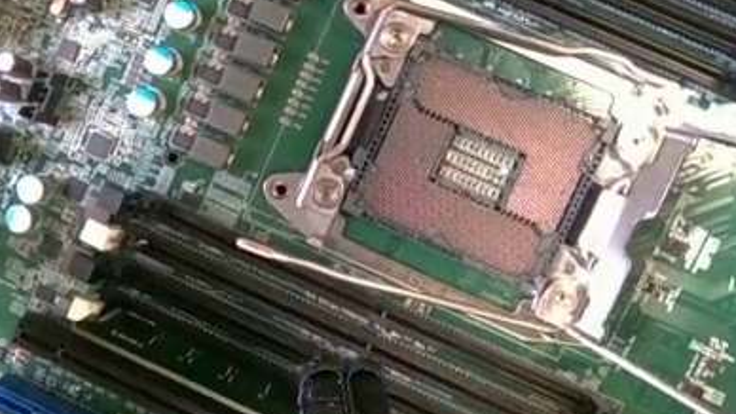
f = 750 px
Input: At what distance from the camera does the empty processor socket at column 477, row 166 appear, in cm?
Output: Roughly 20.6 cm.
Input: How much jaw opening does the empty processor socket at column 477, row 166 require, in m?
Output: Roughly 0.058 m.
